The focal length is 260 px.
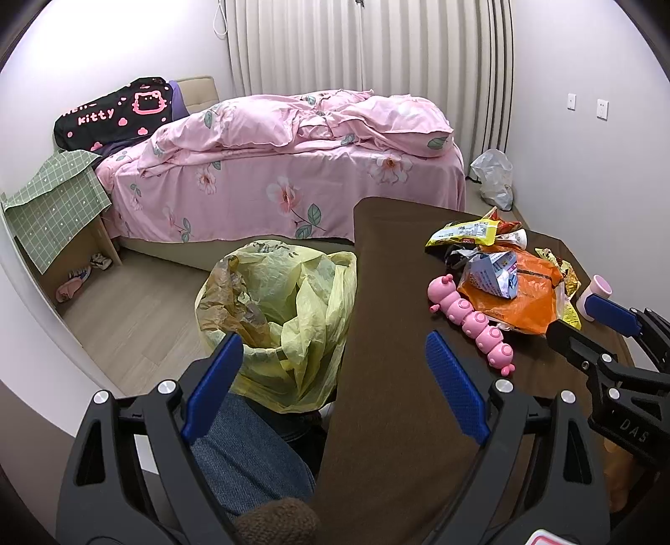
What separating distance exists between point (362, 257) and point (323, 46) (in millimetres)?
2434

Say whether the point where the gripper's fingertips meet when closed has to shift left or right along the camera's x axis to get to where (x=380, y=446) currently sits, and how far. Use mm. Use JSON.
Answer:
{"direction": "right", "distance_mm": 40}

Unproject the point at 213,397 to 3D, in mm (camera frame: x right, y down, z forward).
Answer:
(-43, 47, 77)

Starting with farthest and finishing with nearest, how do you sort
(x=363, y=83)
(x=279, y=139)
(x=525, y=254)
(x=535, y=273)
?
(x=363, y=83), (x=279, y=139), (x=525, y=254), (x=535, y=273)

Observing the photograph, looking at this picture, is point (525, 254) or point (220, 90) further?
point (220, 90)

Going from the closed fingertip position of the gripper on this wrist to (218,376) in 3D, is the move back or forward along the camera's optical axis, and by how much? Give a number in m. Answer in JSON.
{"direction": "back", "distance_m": 0.046}

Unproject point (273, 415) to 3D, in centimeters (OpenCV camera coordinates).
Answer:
(-7.9, 19.9, 30.0)

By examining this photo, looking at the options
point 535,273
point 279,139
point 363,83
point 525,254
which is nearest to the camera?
point 535,273

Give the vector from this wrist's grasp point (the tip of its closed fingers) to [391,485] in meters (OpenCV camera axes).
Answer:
(0.047, 0.136, 0.014)

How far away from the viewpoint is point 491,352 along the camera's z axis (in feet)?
0.739

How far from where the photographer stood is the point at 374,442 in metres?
0.176

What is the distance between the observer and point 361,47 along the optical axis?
5.381ft

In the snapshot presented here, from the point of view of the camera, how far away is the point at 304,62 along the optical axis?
6.107 ft

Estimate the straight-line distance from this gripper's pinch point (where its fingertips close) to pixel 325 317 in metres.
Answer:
0.167

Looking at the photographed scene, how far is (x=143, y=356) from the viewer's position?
78.3 centimetres

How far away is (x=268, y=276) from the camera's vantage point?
1.237 ft

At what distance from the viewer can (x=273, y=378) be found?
29.1 cm

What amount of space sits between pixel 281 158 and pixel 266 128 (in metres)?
0.096

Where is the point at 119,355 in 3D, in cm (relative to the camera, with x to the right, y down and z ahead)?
(-91.0, 37.3, 76.9)

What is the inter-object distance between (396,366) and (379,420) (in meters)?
0.060

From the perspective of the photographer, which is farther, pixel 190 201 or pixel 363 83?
pixel 363 83

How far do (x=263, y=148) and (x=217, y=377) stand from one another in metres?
0.674

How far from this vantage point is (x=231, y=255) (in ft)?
1.190

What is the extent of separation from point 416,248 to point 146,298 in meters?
1.233

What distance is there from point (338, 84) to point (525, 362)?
98.56 inches

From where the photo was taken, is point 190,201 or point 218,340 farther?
point 190,201

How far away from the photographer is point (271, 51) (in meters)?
1.822
